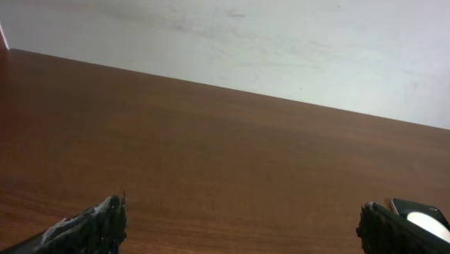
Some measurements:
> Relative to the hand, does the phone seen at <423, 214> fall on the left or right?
right
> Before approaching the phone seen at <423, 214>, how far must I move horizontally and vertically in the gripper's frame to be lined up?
right: 25.0 centimeters; down: 19.6 centimeters
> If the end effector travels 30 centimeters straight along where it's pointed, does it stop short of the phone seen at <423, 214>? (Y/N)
N
